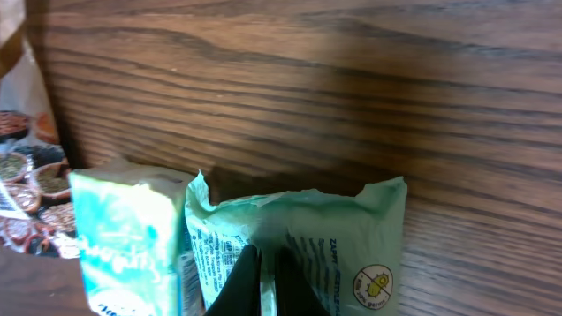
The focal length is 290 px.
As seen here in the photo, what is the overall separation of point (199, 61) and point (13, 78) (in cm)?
9.1

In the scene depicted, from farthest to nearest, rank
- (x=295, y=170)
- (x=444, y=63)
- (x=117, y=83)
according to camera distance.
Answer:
(x=117, y=83) → (x=295, y=170) → (x=444, y=63)

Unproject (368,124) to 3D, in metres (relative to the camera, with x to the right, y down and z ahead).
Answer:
(0.029, -0.011, 0.094)

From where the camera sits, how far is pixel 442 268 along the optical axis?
3.83 inches

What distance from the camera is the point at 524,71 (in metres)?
0.08

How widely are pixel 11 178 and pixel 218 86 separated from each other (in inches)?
4.12

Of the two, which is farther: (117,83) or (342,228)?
(117,83)

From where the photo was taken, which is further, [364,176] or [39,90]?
[39,90]

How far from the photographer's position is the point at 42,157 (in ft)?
0.43

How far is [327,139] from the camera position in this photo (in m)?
0.10

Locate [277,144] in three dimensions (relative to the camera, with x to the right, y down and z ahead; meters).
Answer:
(-0.001, -0.005, 0.108)

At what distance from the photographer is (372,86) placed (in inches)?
3.58

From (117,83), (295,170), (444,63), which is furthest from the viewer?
(117,83)

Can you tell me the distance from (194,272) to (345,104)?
0.09m

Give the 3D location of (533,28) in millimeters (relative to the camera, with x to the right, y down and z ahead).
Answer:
(65, -33, 74)

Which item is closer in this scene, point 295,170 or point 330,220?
point 330,220

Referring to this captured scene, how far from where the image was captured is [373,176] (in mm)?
98

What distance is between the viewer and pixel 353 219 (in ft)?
0.27

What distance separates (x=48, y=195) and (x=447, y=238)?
6.63 inches

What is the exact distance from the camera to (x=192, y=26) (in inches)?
4.25

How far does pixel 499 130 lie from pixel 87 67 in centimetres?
16.6

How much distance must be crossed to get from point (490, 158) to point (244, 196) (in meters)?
0.09

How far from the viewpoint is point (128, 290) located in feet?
0.39
